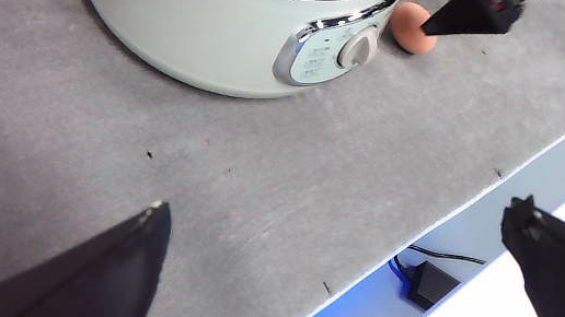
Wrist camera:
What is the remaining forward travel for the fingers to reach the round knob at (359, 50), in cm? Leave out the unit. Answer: 25.3
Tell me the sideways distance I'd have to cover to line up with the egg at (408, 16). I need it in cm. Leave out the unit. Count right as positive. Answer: 7.0
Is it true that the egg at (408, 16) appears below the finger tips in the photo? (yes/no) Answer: No.
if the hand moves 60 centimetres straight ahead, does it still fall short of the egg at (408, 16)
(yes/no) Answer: No.
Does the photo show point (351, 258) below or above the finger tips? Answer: Below.
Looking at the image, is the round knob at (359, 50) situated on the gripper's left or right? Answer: right
